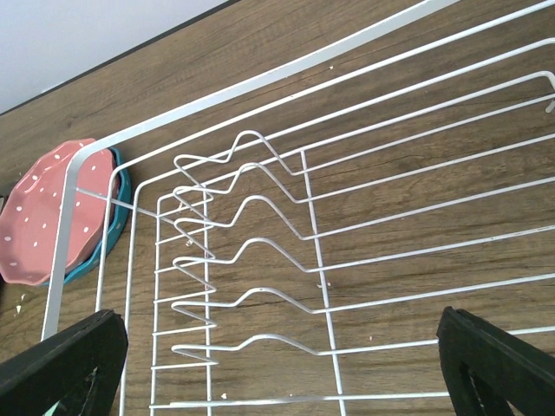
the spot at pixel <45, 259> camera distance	40.3 cm.
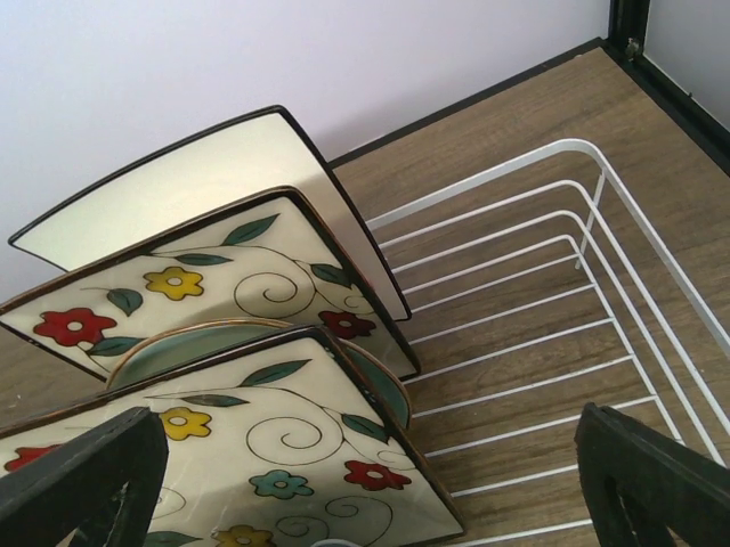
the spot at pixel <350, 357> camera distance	18.3 cm.
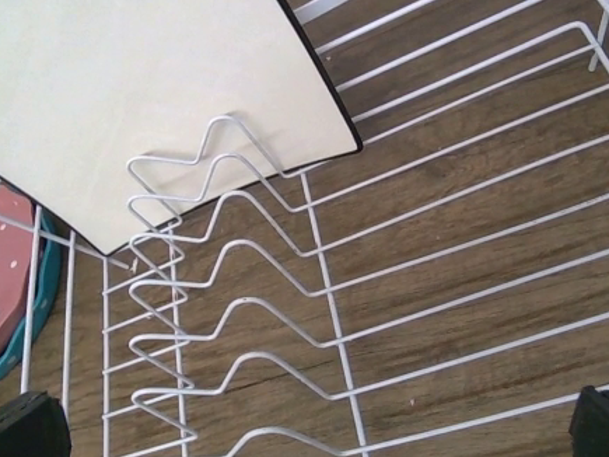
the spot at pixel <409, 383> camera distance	30.7 cm.
